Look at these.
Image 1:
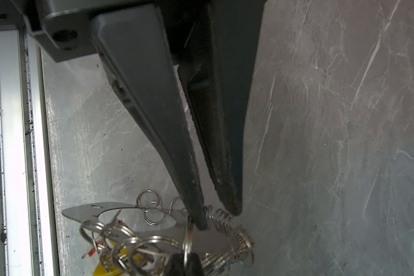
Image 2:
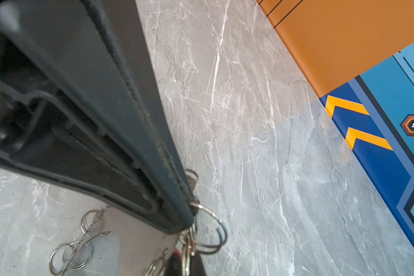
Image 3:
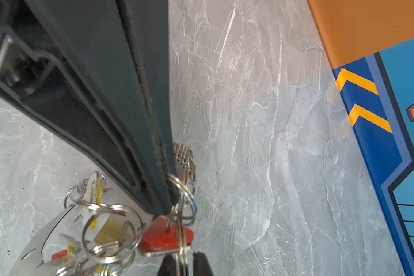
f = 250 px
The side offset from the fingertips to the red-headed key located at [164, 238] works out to 0.7 cm left.
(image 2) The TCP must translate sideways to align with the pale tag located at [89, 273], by 8.2 cm left.
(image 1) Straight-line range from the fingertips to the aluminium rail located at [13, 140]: 24.2 cm.
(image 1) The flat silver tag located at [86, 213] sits 18.8 cm from the gripper's fingertips.
